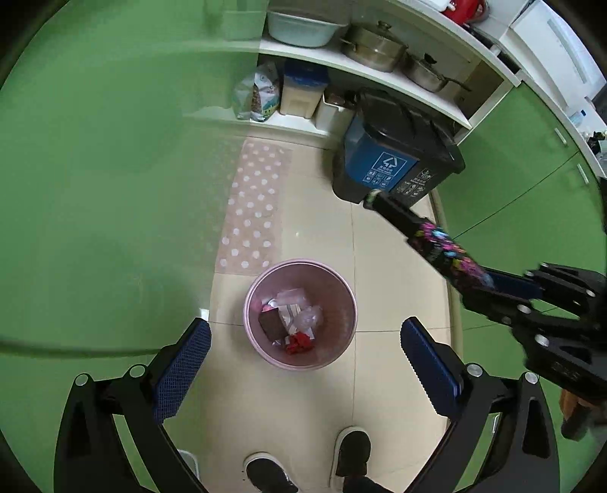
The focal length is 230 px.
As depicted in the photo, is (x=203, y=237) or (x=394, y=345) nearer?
(x=203, y=237)

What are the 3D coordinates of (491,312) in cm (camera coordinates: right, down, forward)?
(11.7, 3.5, 11.1)

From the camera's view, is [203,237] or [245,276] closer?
[203,237]

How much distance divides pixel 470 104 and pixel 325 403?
139.6cm

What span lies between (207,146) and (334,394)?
733mm

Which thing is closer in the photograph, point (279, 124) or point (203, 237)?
point (203, 237)

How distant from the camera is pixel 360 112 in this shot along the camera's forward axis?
602 millimetres

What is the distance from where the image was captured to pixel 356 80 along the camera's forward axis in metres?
0.77

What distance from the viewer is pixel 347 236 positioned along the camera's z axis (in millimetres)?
846

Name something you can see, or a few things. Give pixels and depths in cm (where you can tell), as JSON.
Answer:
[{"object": "white shelf", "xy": [379, 78], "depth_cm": 61.3}, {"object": "basin", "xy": [303, 27]}, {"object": "white wrapper", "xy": [290, 298], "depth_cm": 59.9}, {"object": "pink trash bin", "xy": [341, 299], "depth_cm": 46.7}, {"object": "small red scrap", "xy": [299, 341], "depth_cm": 54.9}, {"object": "floor", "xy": [394, 288], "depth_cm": 81.9}]

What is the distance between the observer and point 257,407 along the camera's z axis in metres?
0.57

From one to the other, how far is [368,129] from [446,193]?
0.62 meters

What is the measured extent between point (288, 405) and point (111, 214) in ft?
2.21

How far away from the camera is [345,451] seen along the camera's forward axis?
1.738ft

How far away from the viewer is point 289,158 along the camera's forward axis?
91.2 cm

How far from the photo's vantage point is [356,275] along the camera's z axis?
0.80 metres

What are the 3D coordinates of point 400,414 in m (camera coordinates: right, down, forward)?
(0.341, 0.566, 0.649)

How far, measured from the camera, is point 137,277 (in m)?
0.17
